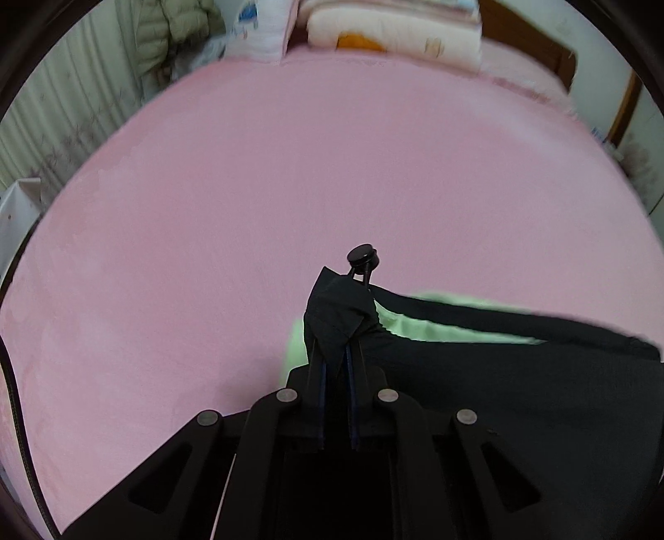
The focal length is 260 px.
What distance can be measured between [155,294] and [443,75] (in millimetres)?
1061

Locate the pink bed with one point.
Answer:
(291, 187)

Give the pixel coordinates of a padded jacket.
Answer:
(174,33)

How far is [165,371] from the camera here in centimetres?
23.5

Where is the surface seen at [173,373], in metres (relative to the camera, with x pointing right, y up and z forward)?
(-0.179, -0.106, 0.234)

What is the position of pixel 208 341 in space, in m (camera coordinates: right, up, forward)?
(-0.136, -0.068, 0.254)

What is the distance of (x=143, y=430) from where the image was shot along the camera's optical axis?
0.201 m

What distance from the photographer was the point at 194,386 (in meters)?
0.227

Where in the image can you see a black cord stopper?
[362,254]

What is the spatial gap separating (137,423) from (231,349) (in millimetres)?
173

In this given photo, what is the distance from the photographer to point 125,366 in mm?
239

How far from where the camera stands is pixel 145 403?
0.217 metres

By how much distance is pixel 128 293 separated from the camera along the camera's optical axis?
0.289 metres

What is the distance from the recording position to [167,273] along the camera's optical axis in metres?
0.301

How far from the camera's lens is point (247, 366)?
240 mm

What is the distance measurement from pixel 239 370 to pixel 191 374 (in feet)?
0.197

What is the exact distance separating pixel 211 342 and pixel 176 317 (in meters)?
0.064
